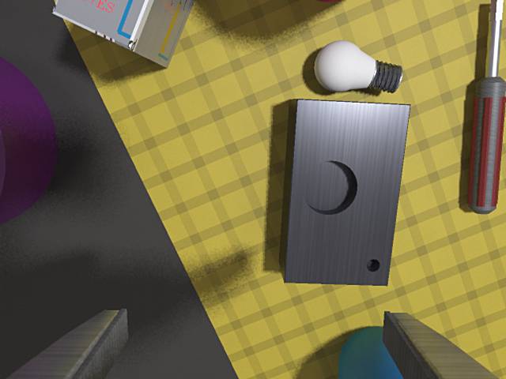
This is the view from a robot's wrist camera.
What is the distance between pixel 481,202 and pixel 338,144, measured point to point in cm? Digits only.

8.7

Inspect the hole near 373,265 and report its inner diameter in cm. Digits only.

0.7

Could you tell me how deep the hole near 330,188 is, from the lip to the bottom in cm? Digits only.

0.8

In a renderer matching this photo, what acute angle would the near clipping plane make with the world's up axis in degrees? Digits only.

78

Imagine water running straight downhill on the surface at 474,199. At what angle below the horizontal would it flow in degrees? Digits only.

68

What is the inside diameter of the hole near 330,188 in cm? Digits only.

2.6

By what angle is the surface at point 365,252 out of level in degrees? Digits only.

0

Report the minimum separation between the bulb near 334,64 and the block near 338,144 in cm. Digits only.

0.4

